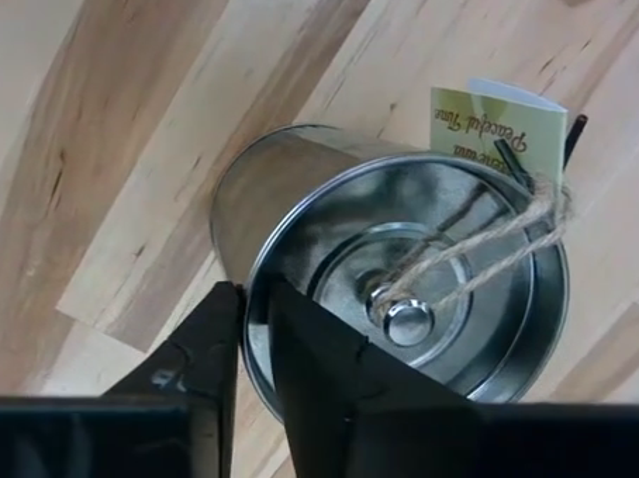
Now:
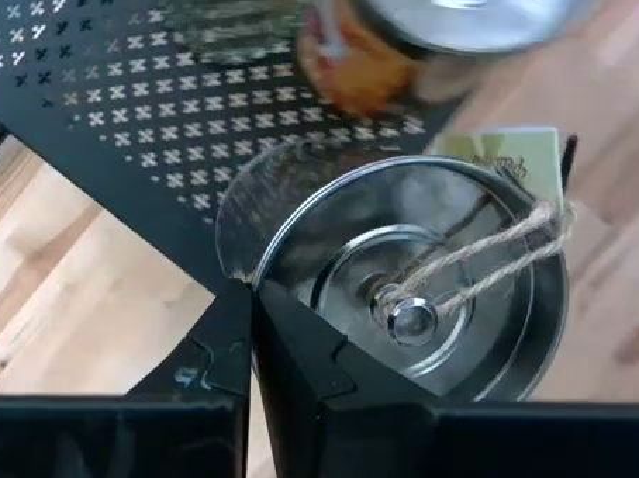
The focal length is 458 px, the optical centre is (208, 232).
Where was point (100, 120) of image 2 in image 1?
out of view
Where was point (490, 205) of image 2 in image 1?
moved
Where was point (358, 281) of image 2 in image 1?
moved
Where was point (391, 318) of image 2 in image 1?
moved
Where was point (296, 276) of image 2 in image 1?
moved
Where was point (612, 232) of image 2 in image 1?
out of view
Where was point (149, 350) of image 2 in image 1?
out of view
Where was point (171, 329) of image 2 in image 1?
out of view
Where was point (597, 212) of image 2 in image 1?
out of view
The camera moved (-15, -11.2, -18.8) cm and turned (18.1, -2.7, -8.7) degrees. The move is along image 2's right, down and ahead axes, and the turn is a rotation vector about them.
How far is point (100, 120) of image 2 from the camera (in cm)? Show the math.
Match in image 1: out of view, so can't triangulate
Depth by eye ≈ 21.6 cm
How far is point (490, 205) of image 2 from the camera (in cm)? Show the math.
Match in image 1: it moved, so can't triangulate
Depth by eye ≈ 11.5 cm
